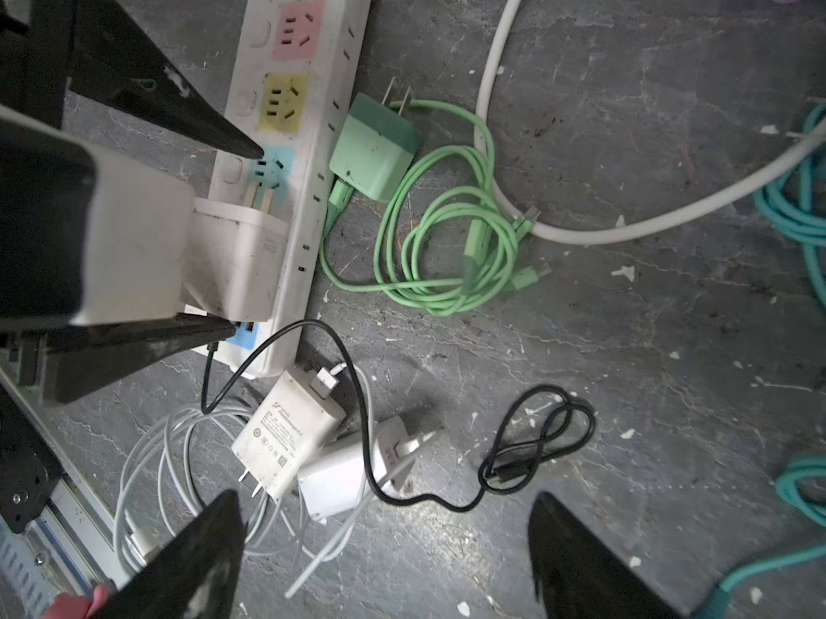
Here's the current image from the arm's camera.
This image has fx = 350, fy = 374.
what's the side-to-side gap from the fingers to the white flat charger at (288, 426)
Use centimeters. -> left by 5.9
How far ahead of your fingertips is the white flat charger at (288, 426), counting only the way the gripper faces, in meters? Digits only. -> 0.099
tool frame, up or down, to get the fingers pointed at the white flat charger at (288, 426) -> down
